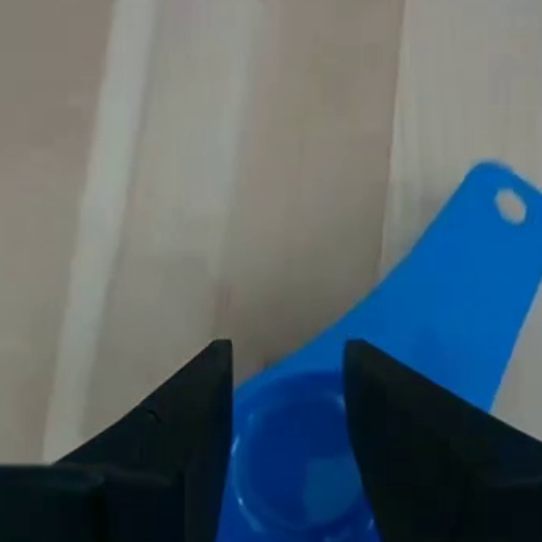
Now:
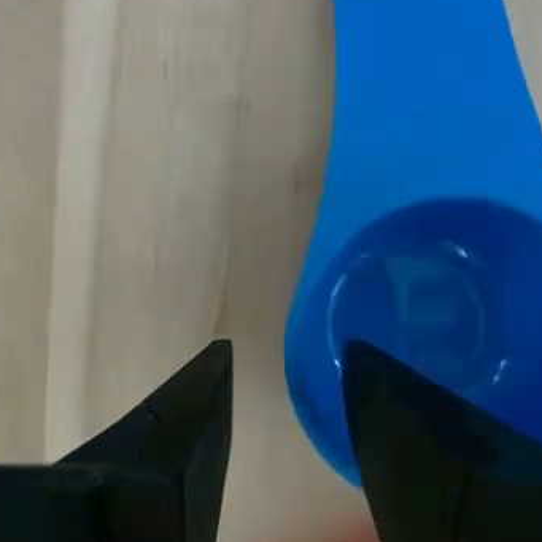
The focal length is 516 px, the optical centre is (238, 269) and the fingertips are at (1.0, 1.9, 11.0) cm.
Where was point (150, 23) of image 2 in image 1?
[149, 223]
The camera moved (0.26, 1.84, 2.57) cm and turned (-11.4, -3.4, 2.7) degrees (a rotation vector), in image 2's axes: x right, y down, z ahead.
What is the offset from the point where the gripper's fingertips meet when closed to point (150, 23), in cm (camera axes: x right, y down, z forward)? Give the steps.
Match in image 1: (149, 223)
Lens distortion: small
Corrected for the turn = (149, 223) rotated by (11.4, 3.4, -2.7) degrees = (173, 121)
Disparity in y = 121 − 23 = 98 px
Pixels from centre = 121 − 269 = -148 px
Depth = (focal length × move down − pixels from centre × move ahead) / disparity = (516 × 1.84 − (-148) × 2.57) / 98 = (949.44 − (-380.36)) / 98 = 1329.8 / 98 = 13.6 cm
Right of the camera = (x − centre x) × depth / focal length = (150 − 238) × 13.6 / 516 = -2.3 cm
Down from the camera = (y − centre y) × depth / focal length = (23 − 269) × 13.6 / 516 = -6.5 cm
From the fingertips = (right, down, depth) − fingertips = (-2.3, -6.5, 13.6) − (1.0, 1.9, 11.0) = (-3.3, -8.4, 2.6) cm
Between the fingers? no
